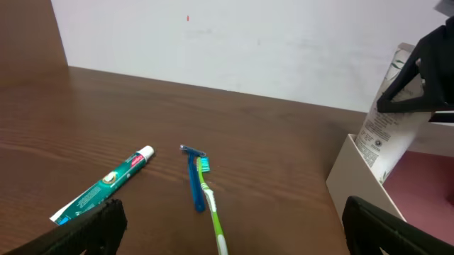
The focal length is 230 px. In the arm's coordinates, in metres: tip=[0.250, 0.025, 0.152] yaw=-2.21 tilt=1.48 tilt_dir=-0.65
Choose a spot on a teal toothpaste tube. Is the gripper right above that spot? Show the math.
Teal toothpaste tube: at (100, 191)
Going straight down, the gripper lands: below the picture
Offset right in the picture ~ -0.139 m
Offset up in the picture ~ 0.136 m
Picture right, in the arm's axes = (cos(yaw), sin(yaw)) = (cos(-2.21), sin(-2.21)) = (-0.597, -0.803)
Picture up, in the arm's axes = (-sin(yaw), cos(yaw)) = (0.803, -0.597)
Move = offset right * picture right + offset up * picture up = -0.139 * (-0.597, -0.803) + 0.136 * (0.803, -0.597) = (0.192, 0.030) m
New position = tip + move = (0.250, 0.025) + (0.192, 0.030) = (0.442, 0.055) m
Length of the move = sqrt(0.192**2 + 0.030**2) = 0.194 m
Lined up (within 0.02 m)? 0.194 >= 0.02, so no
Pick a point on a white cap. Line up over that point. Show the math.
White cap: at (147, 151)
Going straight down, the gripper lands: below the picture
Offset right in the picture ~ -0.104 m
Offset up in the picture ~ 0.214 m
Picture right, in the arm's axes = (cos(yaw), sin(yaw)) = (cos(-2.21), sin(-2.21)) = (-0.597, -0.803)
Picture up, in the arm's axes = (-sin(yaw), cos(yaw)) = (0.803, -0.597)
Move = offset right * picture right + offset up * picture up = -0.104 * (-0.597, -0.803) + 0.214 * (0.803, -0.597) = (0.234, -0.044) m
New position = tip + move = (0.250, 0.025) + (0.234, -0.044) = (0.484, -0.019) m
Length of the move = sqrt(0.234**2 + (-0.044)**2) = 0.238 m
Lined up before moving (within 0.02 m)? 0.238 >= 0.02, so no
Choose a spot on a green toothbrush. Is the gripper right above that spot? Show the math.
Green toothbrush: at (202, 160)
Going straight down, the gripper lands: below the picture
Offset right in the picture ~ -0.020 m
Offset up in the picture ~ 0.217 m
Picture right, in the arm's axes = (cos(yaw), sin(yaw)) = (cos(-2.21), sin(-2.21)) = (-0.597, -0.803)
Picture up, in the arm's axes = (-sin(yaw), cos(yaw)) = (0.803, -0.597)
Move = offset right * picture right + offset up * picture up = -0.020 * (-0.597, -0.803) + 0.217 * (0.803, -0.597) = (0.186, -0.113) m
New position = tip + move = (0.250, 0.025) + (0.186, -0.113) = (0.436, -0.088) m
Length of the move = sqrt(0.186**2 + (-0.113)**2) = 0.218 m
Lined up (within 0.02 m)? 0.218 >= 0.02, so no
